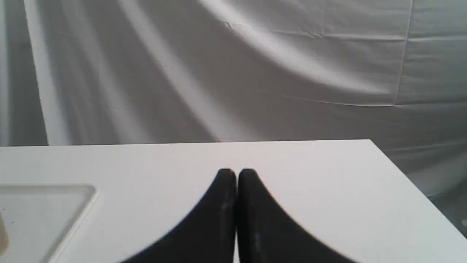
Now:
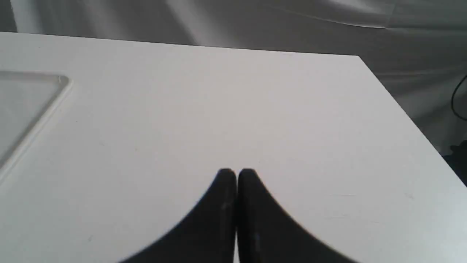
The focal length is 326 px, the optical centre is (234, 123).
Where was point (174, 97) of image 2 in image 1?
[195, 197]
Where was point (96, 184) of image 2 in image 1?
out of view
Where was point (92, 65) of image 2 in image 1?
[117, 171]
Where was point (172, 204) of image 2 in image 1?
out of view
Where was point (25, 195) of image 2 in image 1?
out of view
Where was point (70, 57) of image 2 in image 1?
[98, 165]
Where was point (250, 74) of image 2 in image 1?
[266, 166]
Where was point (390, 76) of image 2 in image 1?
[409, 151]
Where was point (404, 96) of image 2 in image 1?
[427, 170]
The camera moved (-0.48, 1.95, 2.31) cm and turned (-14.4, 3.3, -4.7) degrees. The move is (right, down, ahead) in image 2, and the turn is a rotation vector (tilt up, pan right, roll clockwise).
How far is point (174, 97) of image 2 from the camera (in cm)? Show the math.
In image 1: (195, 197)
Lens distortion: small
Corrected for the turn = (195, 197) rotated by (14.4, -3.3, 4.7) degrees = (174, 110)
Shift in y = 110 - 97 = 13 px
Pixels from centre = 110 - 123 = -13 px
Depth = (focal length × move down - pixels from centre × move ahead) / shift = (326 × 1.95 - (-13) × 2.31) / 13 = (635.7 - (-30.03)) / 13 = 665.73 / 13 = 51.2 cm
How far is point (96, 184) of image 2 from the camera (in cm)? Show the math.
In image 1: out of view, so can't triangulate
Depth by eye ≈ 34.1 cm
